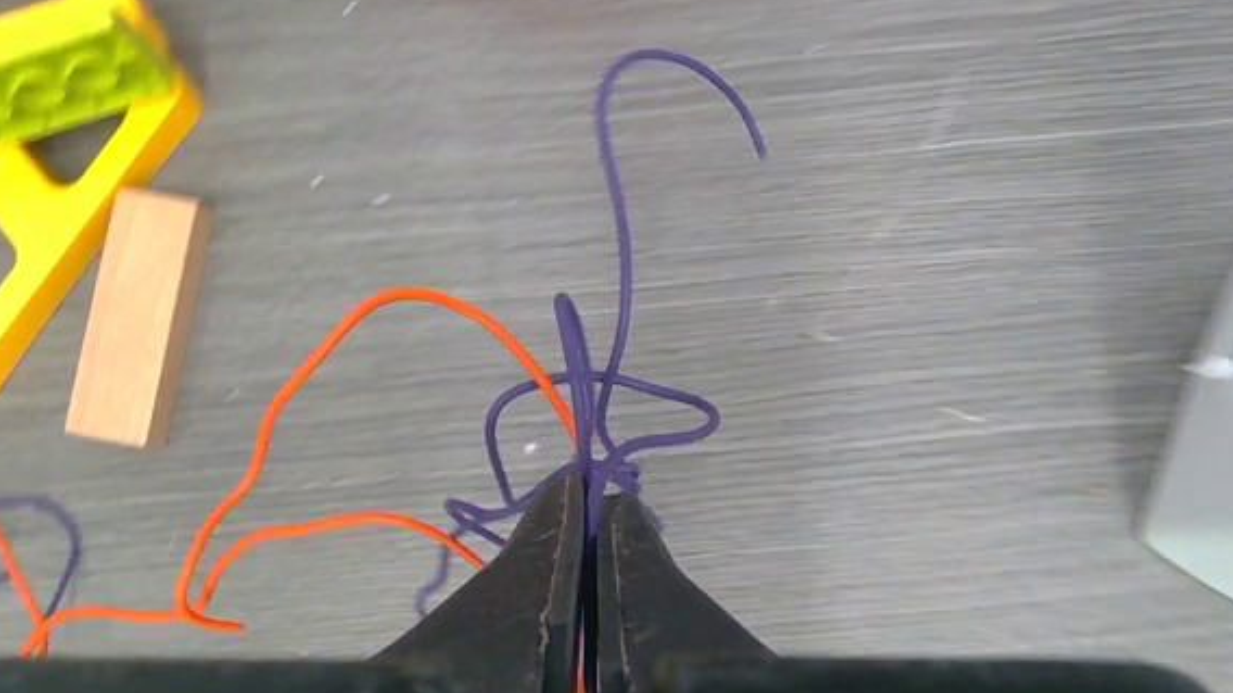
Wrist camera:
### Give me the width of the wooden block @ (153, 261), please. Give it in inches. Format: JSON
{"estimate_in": 1.1}

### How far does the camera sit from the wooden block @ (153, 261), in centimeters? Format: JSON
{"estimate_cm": 28.2}

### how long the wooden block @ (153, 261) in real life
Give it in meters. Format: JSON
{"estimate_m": 0.076}

